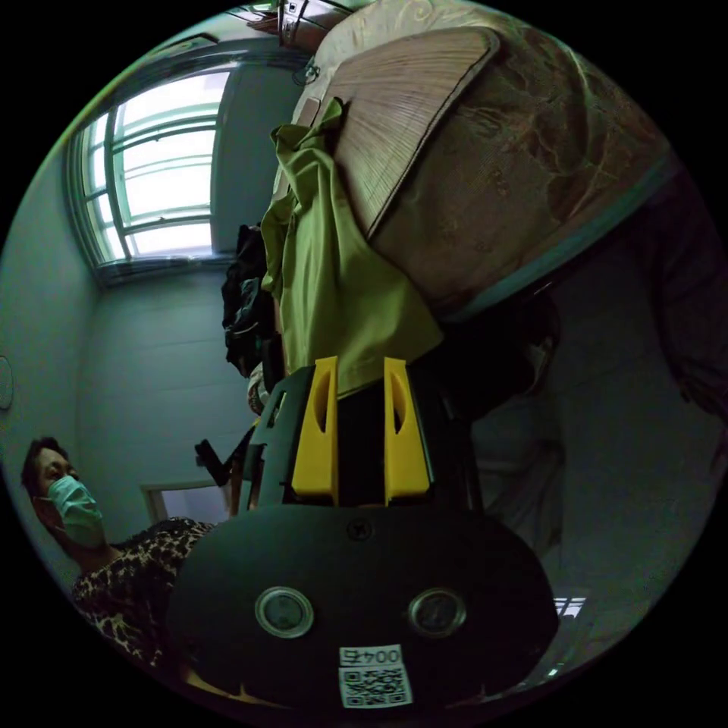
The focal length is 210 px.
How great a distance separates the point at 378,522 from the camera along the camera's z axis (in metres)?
0.05
